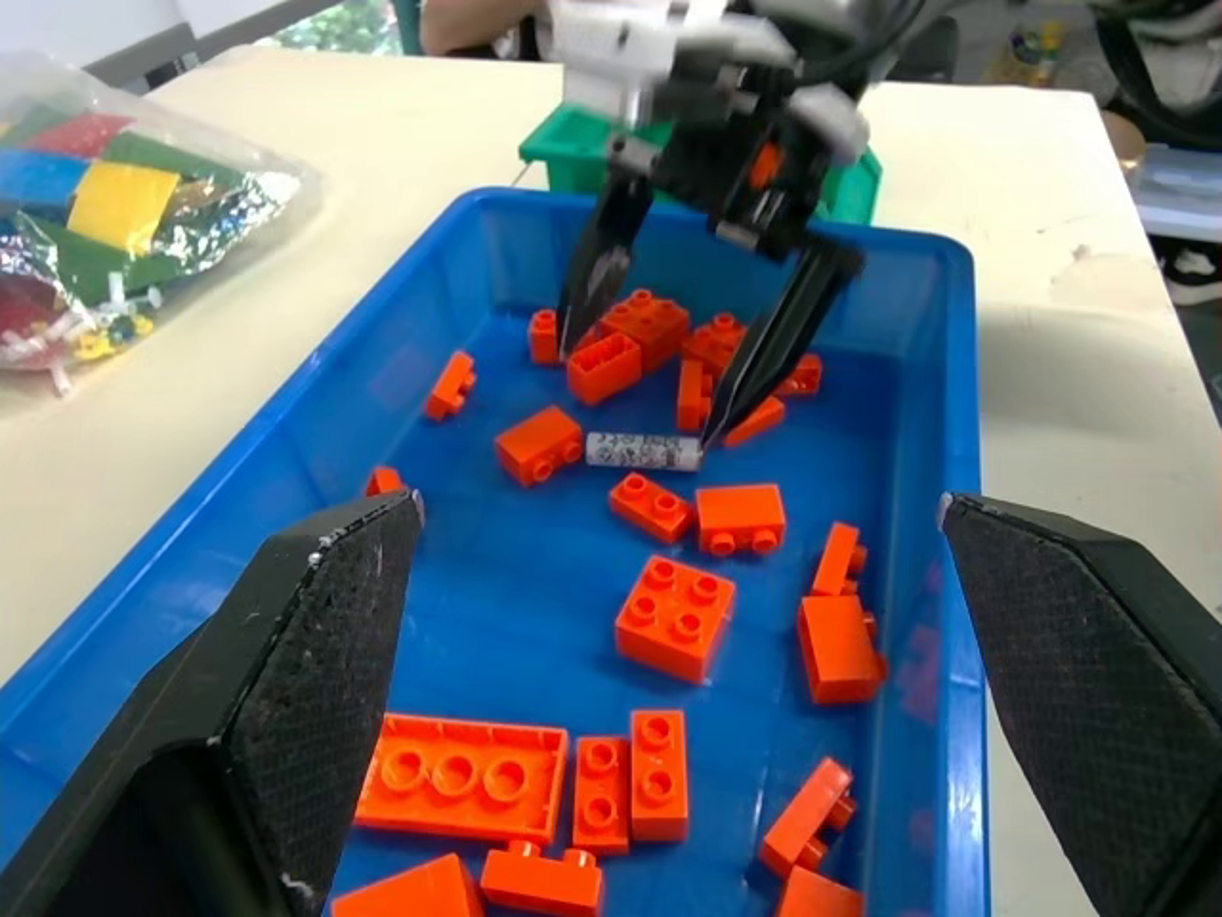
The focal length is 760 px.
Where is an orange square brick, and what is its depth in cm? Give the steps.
Position in the image: (676, 612)
Endpoints: (654, 668), (693, 569)
Size in pixels = sqrt((693 - 654)**2 + (668 - 569)**2) = 106 px
Physical size ~ 3.4 cm
Depth = focal length * physical size / size in pixels = 760 * 3.4 / 106 = 24.4 cm
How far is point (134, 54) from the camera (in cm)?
81.6
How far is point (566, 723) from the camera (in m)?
0.23
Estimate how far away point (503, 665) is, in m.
0.25
